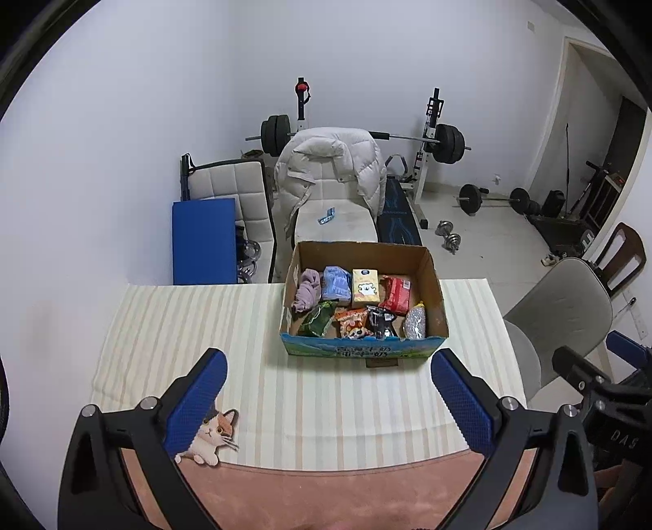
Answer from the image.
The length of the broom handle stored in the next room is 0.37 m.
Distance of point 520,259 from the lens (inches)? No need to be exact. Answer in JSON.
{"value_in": 64}
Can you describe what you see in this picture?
Your two gripper jaws face a table with an open cardboard box of small packaged items, with chairs and weightlifting equipment in the white-walled room behind it.
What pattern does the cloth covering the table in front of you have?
It has pale stripes in cream and beige tones.
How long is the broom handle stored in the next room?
The broom handle is 0.37 m long.
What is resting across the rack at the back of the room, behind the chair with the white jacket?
A barbell with weights
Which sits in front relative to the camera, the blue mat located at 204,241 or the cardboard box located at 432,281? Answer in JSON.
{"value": "cardboard box"}
